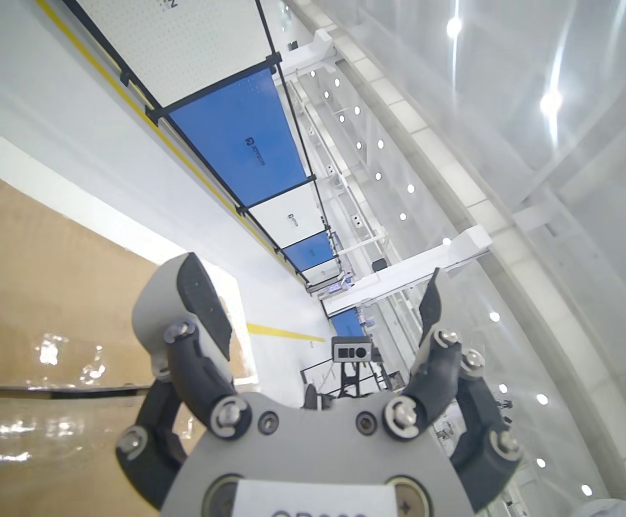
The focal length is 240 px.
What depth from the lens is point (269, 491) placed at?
4.7 cm

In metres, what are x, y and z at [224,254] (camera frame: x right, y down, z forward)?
(-0.894, -0.042, 2.219)

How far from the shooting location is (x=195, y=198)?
82.42 inches

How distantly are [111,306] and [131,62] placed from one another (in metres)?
2.309

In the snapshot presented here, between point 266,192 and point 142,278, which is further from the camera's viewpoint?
point 266,192

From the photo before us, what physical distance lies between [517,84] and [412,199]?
9.353 ft

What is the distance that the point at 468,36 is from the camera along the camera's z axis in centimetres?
349.9

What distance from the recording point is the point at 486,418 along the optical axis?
67mm

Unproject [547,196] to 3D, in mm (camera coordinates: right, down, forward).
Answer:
(3677, -1005, 3524)

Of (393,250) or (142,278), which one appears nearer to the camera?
(142,278)

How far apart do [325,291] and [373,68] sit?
561.5 centimetres

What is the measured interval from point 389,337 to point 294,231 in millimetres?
4291

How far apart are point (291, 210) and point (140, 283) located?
3248 mm

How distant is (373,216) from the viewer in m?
6.578

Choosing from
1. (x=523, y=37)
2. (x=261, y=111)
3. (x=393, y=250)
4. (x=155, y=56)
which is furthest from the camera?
(x=393, y=250)

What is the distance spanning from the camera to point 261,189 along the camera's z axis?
288.9 centimetres

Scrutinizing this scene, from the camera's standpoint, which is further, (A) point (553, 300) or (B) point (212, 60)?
(A) point (553, 300)

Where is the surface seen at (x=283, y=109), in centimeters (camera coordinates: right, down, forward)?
(-32.6, -139.8, 215.8)

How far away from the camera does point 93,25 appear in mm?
1280

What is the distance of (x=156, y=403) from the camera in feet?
0.239

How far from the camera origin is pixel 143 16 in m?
1.337

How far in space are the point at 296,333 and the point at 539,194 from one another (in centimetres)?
450.9

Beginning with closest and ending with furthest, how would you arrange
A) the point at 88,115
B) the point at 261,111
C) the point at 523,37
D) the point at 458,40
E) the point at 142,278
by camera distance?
the point at 142,278
the point at 88,115
the point at 261,111
the point at 523,37
the point at 458,40
